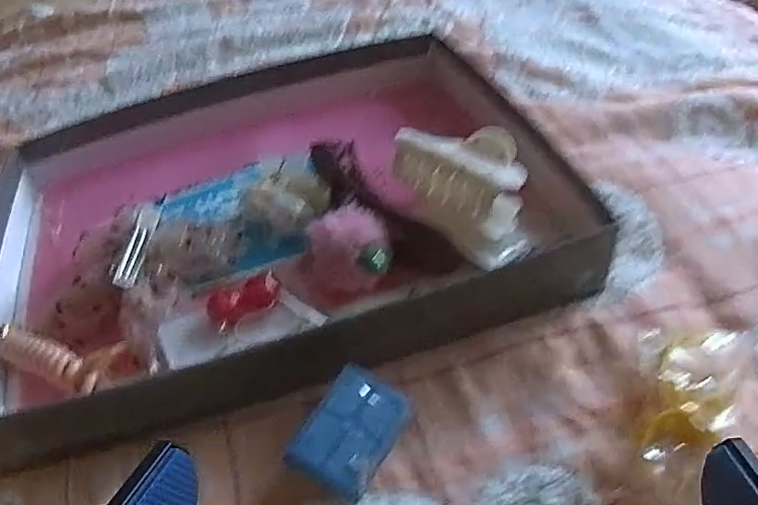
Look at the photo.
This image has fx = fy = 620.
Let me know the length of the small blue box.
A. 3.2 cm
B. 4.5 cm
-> B
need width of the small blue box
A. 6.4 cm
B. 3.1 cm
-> B
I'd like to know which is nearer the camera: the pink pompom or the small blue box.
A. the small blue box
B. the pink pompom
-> A
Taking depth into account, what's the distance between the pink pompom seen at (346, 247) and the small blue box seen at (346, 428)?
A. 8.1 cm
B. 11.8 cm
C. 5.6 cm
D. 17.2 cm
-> A
